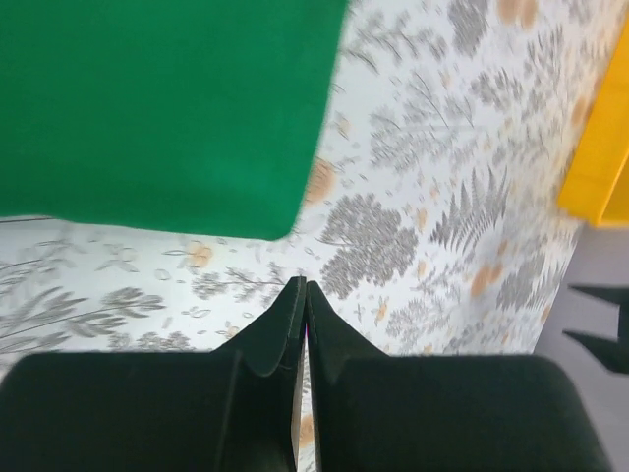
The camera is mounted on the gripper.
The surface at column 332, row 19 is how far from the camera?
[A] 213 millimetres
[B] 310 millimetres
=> [A] 213 millimetres
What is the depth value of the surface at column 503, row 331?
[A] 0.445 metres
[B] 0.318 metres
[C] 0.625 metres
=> [C] 0.625 metres
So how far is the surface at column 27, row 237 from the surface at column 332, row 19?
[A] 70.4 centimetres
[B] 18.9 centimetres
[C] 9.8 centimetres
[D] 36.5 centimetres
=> [B] 18.9 centimetres
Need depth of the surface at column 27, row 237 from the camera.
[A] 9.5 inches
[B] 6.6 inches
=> [B] 6.6 inches
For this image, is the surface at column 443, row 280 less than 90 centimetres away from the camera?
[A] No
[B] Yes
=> [B] Yes
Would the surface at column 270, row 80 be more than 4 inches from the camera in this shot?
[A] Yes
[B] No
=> [A] Yes
